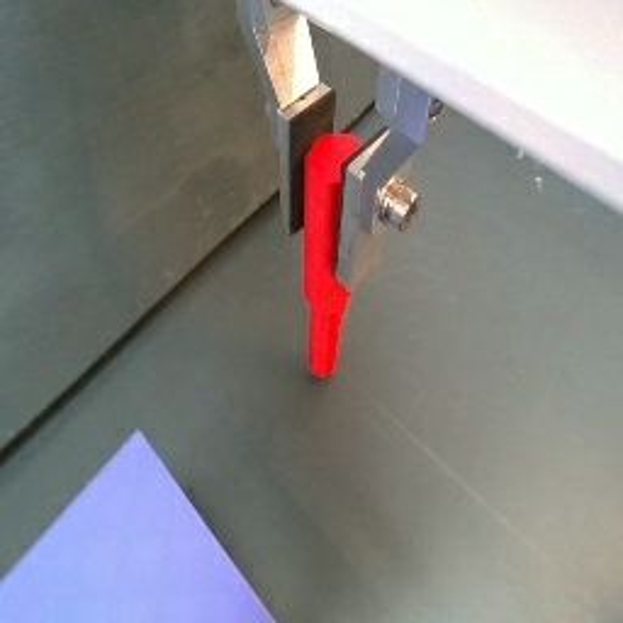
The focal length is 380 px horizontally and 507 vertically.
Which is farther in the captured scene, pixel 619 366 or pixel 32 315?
pixel 619 366

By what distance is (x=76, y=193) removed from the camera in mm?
201

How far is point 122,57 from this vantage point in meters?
0.214

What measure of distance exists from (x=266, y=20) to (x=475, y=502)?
0.178 m

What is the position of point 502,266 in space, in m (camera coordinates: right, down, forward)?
(0.131, -0.024, 0.250)

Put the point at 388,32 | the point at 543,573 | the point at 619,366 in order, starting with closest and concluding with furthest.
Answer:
the point at 388,32 < the point at 543,573 < the point at 619,366

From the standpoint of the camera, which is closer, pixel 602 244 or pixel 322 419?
pixel 322 419

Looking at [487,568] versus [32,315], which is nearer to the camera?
[487,568]

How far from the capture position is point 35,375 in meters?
0.191

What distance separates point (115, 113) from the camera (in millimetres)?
212

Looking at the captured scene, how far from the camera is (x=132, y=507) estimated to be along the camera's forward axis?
0.127m

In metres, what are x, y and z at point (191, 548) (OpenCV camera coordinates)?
(-0.036, 0.057, 0.122)

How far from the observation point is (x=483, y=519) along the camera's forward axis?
0.177 m

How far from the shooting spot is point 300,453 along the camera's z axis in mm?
192

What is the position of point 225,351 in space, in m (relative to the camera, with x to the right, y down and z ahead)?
(-0.046, 0.016, 0.220)

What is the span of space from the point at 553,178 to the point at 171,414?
0.990 ft

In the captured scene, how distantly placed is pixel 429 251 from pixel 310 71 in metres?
0.146

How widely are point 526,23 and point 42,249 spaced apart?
21.5cm

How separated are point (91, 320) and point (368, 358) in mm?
154

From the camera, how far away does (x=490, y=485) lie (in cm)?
18.4

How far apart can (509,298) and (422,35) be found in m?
0.203

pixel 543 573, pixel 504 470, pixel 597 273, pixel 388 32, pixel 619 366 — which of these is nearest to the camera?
pixel 388 32

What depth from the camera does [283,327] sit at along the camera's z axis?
0.748ft
